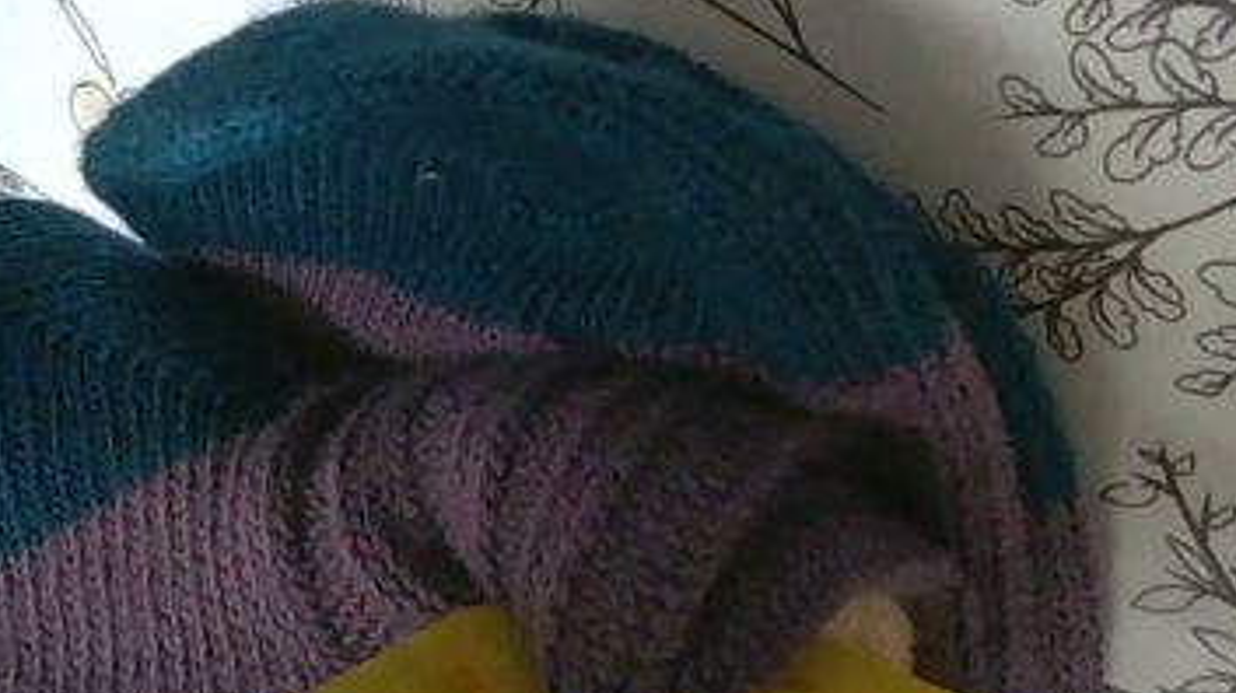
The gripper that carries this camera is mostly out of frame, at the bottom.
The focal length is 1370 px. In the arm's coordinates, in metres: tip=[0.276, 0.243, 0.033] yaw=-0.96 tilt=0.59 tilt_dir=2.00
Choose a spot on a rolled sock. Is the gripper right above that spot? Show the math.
Rolled sock: pixel (411, 243)
Going straight down, the gripper lands at: (773, 496)
Gap right in the picture ≈ -0.022 m
Gap up in the picture ≈ 0.024 m
Picture right, in the arm's axes = (cos(yaw), sin(yaw)) = (cos(-0.96), sin(-0.96)) = (0.574, -0.819)
Picture up, in the arm's axes = (-sin(yaw), cos(yaw)) = (0.819, 0.574)
Move = gap right × picture right + gap up × picture up = -0.022 × (0.574, -0.819) + 0.024 × (0.819, 0.574) = (0.007, 0.032) m
Goal = tip + move = (0.276, 0.243) + (0.007, 0.032) = (0.283, 0.275) m
Distance to move = √(0.007² + 0.032²) = 0.033 m
Lined up (within 0.02 m)? 0.033 ≥ 0.02, so no
